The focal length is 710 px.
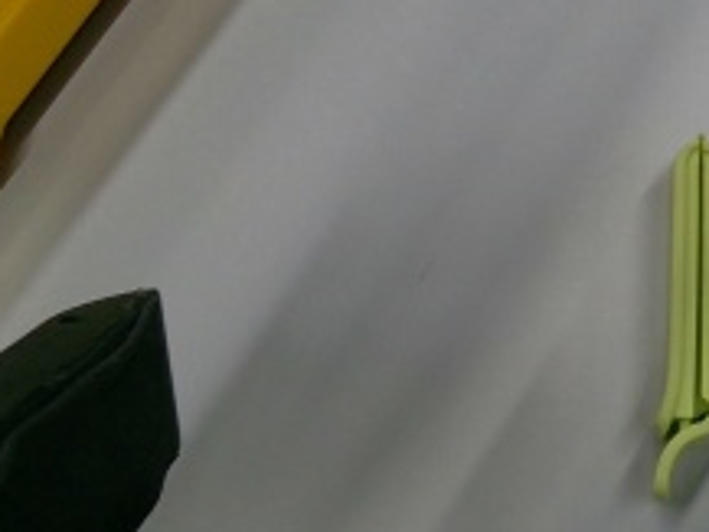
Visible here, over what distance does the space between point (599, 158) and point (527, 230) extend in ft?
0.072

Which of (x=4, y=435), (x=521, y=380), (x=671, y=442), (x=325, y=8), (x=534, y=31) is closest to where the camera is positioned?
(x=4, y=435)

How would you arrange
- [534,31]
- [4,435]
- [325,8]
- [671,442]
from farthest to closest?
[325,8] → [534,31] → [671,442] → [4,435]

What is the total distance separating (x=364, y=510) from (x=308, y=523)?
0.012m

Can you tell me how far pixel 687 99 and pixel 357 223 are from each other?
0.077 m

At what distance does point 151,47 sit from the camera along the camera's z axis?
20.8 centimetres

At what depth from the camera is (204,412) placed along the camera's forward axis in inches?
6.40

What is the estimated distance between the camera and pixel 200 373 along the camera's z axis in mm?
166

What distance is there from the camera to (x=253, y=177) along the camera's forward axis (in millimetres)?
180

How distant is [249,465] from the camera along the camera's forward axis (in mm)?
154

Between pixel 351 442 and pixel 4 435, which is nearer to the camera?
pixel 4 435

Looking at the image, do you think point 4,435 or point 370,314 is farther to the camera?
point 370,314

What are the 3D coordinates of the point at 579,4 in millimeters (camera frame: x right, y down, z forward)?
(52, -60, 162)

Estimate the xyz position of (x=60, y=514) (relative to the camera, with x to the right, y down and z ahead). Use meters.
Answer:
(-0.028, 0.024, 0.073)

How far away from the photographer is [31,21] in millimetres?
197

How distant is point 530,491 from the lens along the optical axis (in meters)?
0.129

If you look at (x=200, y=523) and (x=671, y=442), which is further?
(x=200, y=523)

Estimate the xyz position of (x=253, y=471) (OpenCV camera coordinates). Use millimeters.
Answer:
(-21, 44, 153)

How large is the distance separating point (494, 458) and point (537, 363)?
0.020 meters

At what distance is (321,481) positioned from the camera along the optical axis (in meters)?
0.146

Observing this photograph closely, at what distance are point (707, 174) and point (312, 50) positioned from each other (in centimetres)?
10.4

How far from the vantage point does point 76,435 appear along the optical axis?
0.249 ft

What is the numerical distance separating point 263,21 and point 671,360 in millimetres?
138
